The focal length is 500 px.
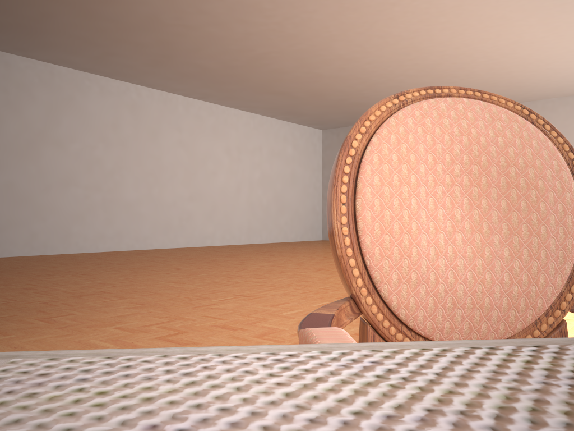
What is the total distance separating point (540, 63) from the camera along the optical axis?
34.0 feet

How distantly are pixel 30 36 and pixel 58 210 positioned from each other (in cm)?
350

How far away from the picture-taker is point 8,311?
3939 mm

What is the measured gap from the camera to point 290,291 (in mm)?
5067

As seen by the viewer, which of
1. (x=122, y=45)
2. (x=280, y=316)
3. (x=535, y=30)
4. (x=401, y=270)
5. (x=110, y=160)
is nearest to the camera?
(x=401, y=270)

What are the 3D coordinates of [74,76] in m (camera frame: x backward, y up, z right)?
(-10.81, 3.15, -4.62)

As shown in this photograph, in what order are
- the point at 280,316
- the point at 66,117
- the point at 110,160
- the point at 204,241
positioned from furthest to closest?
the point at 204,241
the point at 110,160
the point at 66,117
the point at 280,316

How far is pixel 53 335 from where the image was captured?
313 centimetres

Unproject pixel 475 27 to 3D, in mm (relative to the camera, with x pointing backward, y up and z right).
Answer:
(-8436, 3294, 3192)

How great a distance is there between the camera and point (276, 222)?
1607 centimetres

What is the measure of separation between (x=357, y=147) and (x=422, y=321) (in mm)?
253

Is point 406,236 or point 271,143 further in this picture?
point 271,143

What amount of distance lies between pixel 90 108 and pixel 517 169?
11.7 metres

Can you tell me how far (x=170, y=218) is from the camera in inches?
504

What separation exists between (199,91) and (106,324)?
10.1m

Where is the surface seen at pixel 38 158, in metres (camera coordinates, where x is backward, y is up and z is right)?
(-10.21, 1.29, -5.11)

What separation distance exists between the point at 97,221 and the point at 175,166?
262 centimetres

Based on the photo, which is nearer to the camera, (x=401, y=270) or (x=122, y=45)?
(x=401, y=270)

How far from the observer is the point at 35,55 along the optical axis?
32.5 ft

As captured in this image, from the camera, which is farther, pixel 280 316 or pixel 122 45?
pixel 122 45

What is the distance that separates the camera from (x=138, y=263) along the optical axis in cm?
834

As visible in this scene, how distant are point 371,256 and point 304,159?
54.9ft

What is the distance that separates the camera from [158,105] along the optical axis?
12.5 meters
